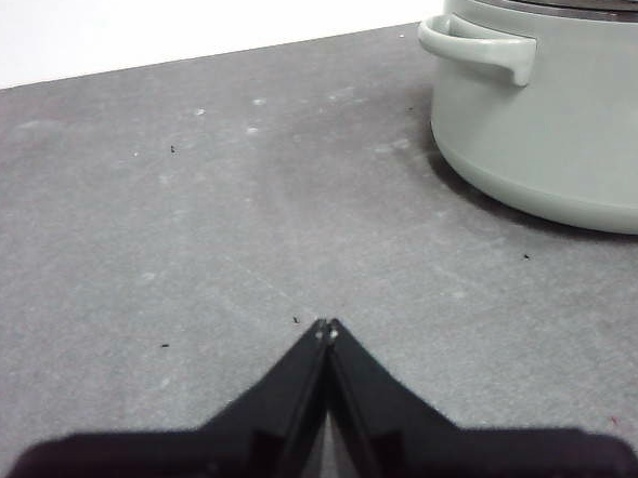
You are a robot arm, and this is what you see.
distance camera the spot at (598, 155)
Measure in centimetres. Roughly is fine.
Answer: 26 cm
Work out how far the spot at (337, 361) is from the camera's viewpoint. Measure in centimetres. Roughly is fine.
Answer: 10 cm
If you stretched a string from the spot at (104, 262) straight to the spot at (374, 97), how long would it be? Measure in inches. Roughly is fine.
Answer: 13 in
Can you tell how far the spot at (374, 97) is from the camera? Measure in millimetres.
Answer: 528 mm
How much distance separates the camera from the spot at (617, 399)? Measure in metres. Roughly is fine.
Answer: 0.22 m
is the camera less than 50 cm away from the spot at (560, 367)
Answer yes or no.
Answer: Yes
